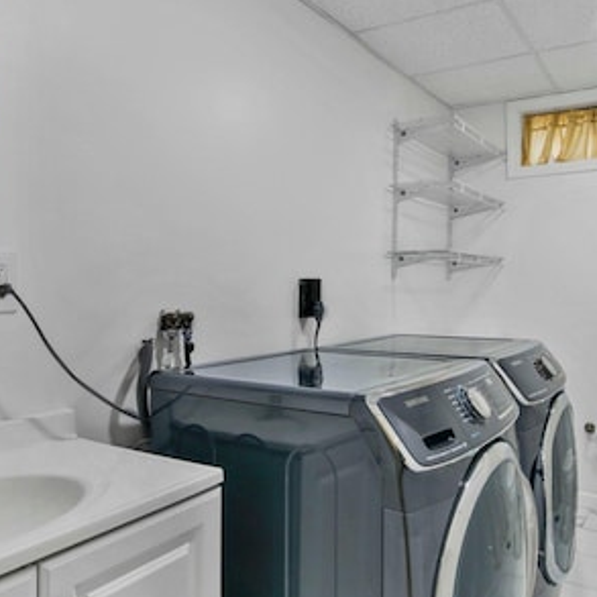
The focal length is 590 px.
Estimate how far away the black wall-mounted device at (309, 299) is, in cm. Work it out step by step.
Edges: (311, 277), (311, 319)
Actual size ≈ 16.5 cm
Size in the image = 319 - 277 = 42 px
Depth = focal length * actual size / size in the image = 590 * 16.5 / 42 = 231.8 cm
